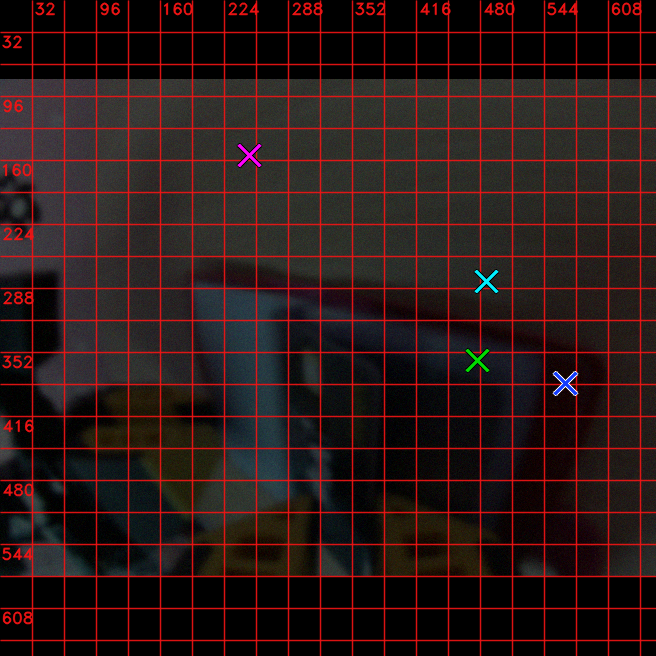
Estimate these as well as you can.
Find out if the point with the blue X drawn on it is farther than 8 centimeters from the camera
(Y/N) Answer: N
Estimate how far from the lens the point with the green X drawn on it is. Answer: About 6.6 centimeters
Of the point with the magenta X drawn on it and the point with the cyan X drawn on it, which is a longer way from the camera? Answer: The point with the magenta X drawn on it
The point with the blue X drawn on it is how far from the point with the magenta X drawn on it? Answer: About 12.0 centimeters
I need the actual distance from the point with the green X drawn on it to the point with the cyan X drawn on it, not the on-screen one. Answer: About 1.7 centimeters
